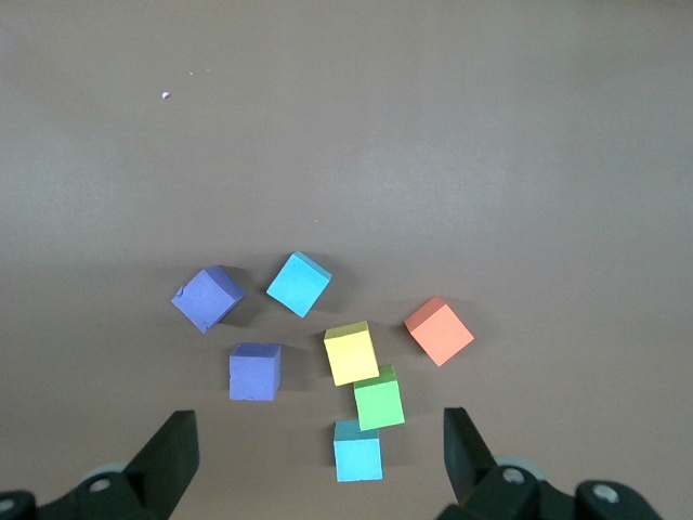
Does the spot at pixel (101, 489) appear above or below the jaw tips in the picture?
Below

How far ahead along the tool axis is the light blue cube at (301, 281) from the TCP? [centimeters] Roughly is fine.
37 centimetres

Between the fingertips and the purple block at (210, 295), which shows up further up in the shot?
The purple block at (210, 295)

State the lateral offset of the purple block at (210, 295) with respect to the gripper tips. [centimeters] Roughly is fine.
Left: 16 centimetres

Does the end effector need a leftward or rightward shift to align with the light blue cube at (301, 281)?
Left

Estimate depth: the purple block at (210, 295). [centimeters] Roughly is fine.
53 centimetres

